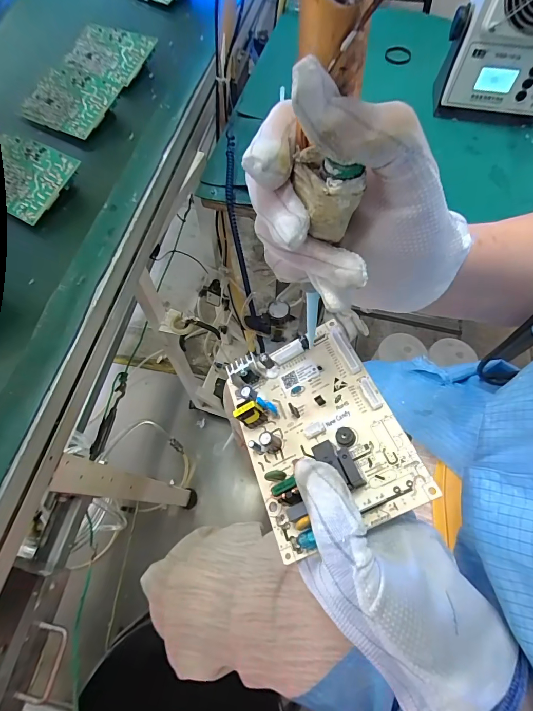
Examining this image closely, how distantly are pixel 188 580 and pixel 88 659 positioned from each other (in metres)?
0.73

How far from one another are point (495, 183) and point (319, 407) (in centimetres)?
51.8

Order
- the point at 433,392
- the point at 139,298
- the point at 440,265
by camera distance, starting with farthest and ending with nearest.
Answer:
the point at 139,298
the point at 433,392
the point at 440,265

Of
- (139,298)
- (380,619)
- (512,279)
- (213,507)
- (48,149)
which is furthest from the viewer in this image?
(213,507)

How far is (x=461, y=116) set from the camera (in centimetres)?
57.5

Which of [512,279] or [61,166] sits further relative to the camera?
[61,166]

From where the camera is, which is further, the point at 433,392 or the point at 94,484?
the point at 94,484

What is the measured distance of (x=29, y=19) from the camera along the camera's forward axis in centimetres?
91.5

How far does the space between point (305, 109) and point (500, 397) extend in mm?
206

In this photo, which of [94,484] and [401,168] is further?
[94,484]

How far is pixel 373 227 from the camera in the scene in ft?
0.56

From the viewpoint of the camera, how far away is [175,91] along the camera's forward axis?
20.90 inches

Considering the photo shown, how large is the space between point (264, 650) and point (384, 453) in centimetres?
30.0

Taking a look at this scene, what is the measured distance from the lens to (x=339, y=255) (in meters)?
0.17

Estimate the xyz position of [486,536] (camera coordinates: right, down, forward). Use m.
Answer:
(0.114, 0.094, 0.183)

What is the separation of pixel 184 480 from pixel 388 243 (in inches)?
39.61

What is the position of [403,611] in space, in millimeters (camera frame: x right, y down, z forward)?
(64, 119, 164)

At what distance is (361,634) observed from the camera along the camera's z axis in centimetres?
16.7

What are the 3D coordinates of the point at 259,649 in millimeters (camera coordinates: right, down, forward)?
(-7, 308, 368)

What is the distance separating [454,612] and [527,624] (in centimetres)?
3.3

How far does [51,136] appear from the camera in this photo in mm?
503

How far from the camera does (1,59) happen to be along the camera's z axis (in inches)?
37.02

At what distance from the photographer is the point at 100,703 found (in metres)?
0.53
